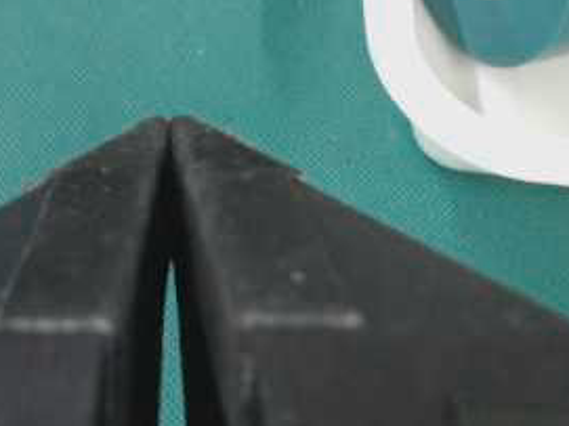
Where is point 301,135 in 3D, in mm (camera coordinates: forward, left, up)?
(292, -4, 17)

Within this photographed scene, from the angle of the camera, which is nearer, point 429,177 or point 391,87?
point 391,87

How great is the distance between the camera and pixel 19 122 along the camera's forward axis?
279 mm

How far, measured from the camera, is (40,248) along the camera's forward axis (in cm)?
10.1

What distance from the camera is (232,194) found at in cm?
11.5

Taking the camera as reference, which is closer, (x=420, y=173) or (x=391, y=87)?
(x=391, y=87)

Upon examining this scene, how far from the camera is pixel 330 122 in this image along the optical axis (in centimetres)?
29.6

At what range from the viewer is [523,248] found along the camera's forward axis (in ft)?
0.950

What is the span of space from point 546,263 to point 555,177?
0.036 m

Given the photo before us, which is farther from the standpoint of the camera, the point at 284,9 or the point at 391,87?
the point at 284,9

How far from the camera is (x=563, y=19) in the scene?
267 mm

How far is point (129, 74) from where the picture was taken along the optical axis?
0.291 meters

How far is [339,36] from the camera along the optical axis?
308 millimetres

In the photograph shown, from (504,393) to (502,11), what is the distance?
219 mm

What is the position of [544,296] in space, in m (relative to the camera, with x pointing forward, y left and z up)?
(0.285, -0.052, -0.017)

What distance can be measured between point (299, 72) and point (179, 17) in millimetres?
29

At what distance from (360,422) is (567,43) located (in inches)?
8.44

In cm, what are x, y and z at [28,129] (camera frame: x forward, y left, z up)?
(27.9, 5.3, 1.7)

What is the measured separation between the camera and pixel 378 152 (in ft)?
0.964

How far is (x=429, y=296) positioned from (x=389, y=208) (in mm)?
195
